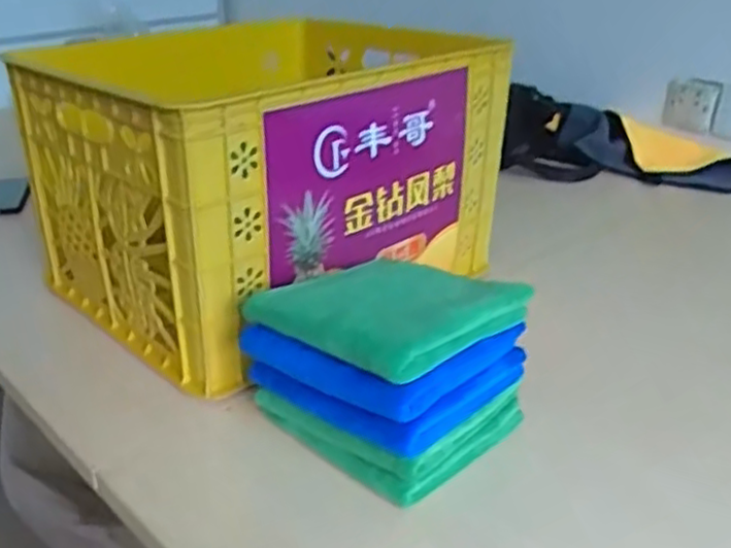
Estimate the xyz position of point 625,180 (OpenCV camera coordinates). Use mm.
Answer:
(482, -174, 1446)

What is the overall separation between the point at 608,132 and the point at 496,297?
1.08m

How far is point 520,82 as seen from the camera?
1.74 metres

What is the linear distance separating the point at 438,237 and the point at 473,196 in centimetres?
7.3

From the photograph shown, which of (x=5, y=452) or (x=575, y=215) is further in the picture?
(x=5, y=452)

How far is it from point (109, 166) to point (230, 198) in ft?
0.53

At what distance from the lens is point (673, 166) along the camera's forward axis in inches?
58.00

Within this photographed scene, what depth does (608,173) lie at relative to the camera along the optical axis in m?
1.48

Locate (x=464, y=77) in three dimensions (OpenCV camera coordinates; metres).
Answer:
(0.111, -0.223, 0.861)

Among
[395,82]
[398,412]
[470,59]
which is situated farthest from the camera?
[470,59]

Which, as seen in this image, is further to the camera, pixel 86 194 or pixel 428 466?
pixel 86 194

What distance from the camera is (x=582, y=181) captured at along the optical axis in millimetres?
1421

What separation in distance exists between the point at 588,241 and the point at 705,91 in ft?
1.61

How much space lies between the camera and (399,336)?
1.752 ft

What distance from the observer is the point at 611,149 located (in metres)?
1.54

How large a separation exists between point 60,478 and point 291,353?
0.99 metres

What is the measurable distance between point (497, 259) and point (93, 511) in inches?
35.00

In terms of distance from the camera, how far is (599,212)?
4.370ft

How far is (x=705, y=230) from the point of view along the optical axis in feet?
4.22

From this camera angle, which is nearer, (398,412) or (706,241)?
(398,412)

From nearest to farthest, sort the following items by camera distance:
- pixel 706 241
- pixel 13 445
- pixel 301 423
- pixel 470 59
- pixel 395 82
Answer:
1. pixel 301 423
2. pixel 395 82
3. pixel 470 59
4. pixel 706 241
5. pixel 13 445

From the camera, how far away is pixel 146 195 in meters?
0.65

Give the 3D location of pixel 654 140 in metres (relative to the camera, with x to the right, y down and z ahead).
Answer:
(0.554, -0.258, 1.502)
